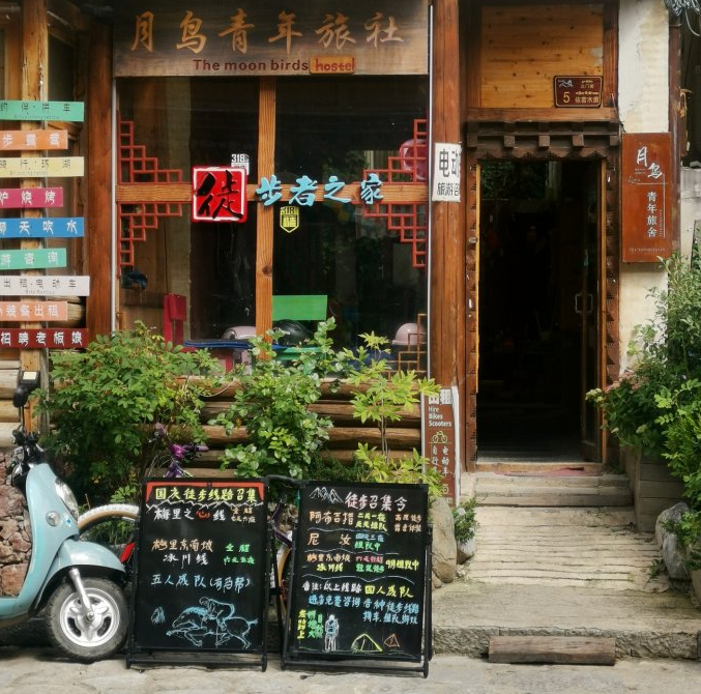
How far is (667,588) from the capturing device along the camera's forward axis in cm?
827

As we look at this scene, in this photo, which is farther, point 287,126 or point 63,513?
point 287,126

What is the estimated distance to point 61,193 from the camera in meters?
8.85

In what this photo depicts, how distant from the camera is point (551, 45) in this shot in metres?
10.2

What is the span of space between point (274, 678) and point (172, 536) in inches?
44.3

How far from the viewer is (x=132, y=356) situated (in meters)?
8.58

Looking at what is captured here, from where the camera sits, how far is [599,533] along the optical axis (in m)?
9.22

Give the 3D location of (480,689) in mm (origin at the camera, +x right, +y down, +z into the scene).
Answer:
(779, 2042, 6550)

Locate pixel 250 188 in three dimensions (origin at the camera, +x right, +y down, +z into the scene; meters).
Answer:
(-0.87, -1.38, 9.51)

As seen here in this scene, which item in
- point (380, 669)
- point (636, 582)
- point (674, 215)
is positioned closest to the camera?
point (380, 669)

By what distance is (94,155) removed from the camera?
31.3 feet

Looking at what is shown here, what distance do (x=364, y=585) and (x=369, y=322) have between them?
3069mm

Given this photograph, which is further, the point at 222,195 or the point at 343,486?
the point at 222,195

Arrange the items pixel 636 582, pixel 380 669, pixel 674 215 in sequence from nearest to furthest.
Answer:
pixel 380 669
pixel 636 582
pixel 674 215

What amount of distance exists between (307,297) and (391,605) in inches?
133

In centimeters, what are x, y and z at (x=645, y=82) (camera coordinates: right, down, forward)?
(271, -243, 1008)

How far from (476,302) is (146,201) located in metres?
3.15

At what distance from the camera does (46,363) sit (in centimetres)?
907

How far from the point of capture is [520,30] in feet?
33.4

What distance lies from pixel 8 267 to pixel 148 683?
3797mm

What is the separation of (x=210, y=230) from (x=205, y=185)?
388mm

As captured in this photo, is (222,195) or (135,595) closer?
(135,595)

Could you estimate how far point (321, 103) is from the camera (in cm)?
950
